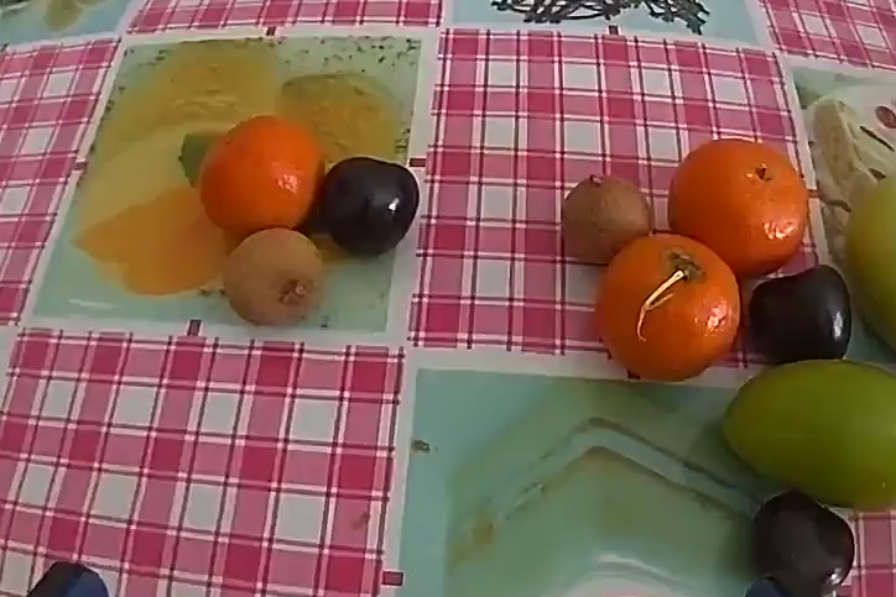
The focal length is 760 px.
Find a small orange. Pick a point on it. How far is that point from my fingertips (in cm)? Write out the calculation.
Where the fingertips would meet: pixel (418, 544), depth ≈ 13.1 cm
Small orange: pixel (670, 304), depth ≈ 17.2 cm
Ahead = object depth − fingertip depth = 17.2 − 13.1 = 4.1 cm
Right of the fingertips ≈ 5.9 cm
Down from the fingertips ≈ -4.5 cm
Total distance = √(ahead² + right² + down²) = √(4.1² + 5.9² + (-4.5)²) = 8.5 cm
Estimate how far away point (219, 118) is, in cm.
24.2
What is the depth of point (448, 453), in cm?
19.1
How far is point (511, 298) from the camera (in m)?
0.21
